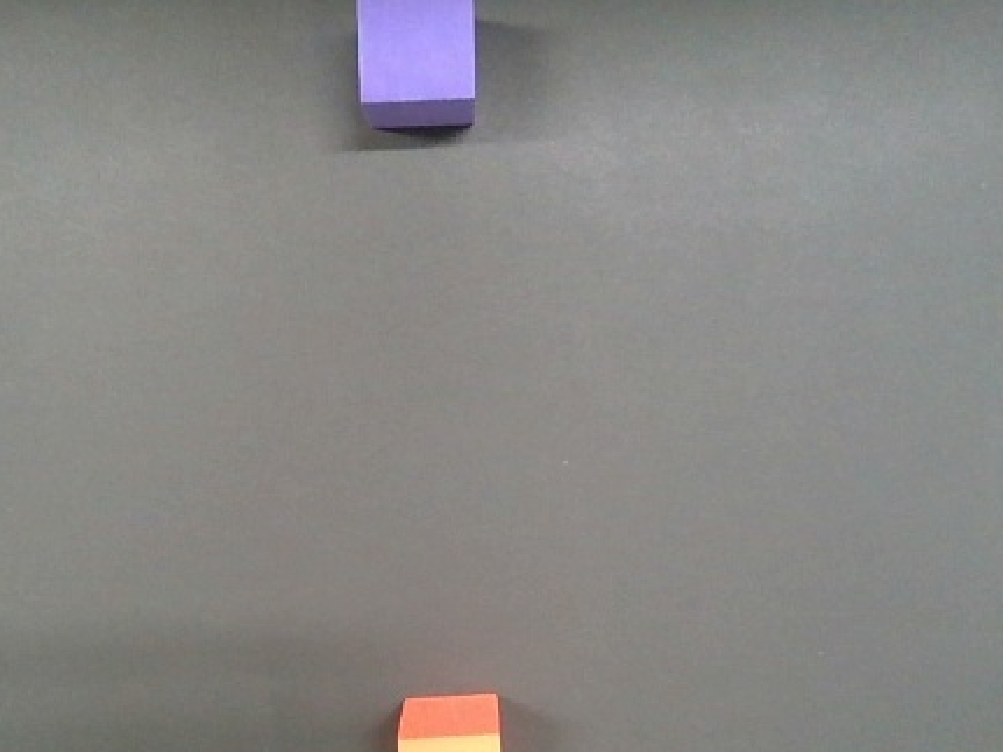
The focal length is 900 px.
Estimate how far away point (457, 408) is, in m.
0.556
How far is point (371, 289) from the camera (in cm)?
54.8
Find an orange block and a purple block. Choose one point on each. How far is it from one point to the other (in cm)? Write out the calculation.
Orange block: pixel (445, 734), depth: about 53.5 cm
Purple block: pixel (415, 26), depth: about 46.9 cm
Gap in the image plane: about 38.9 cm
Depth gap = 53.5 - 46.9 = 6.6 cm
Straight-line distance = sqrt(gap in the image plane^2 + depth gap^2) = sqrt(38.9^2 + 6.6^2) = 39.5 cm
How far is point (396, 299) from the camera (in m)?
0.548
